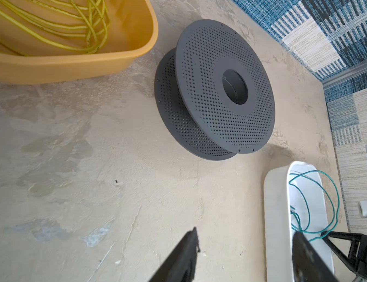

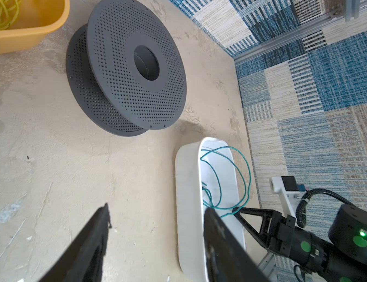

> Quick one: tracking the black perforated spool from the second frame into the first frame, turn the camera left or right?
right
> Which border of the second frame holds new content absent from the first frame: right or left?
right
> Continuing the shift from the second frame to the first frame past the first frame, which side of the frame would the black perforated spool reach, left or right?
right
